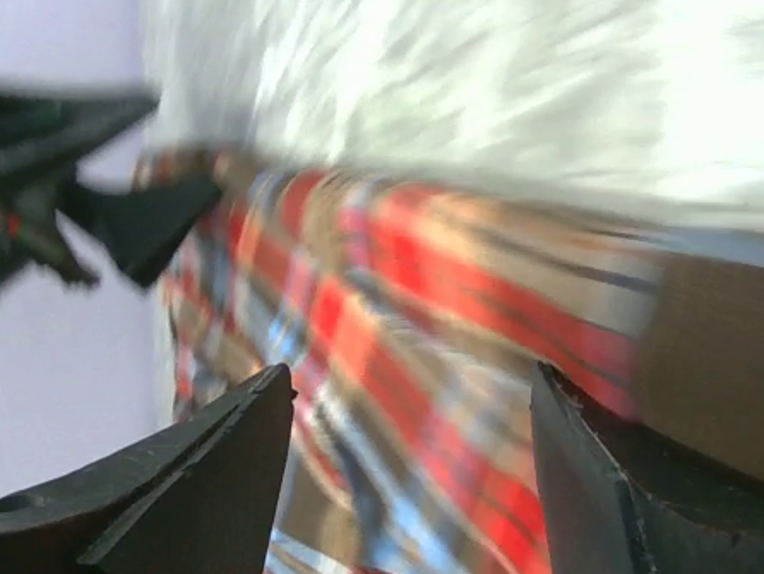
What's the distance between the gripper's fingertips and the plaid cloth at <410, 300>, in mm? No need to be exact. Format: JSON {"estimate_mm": 43}
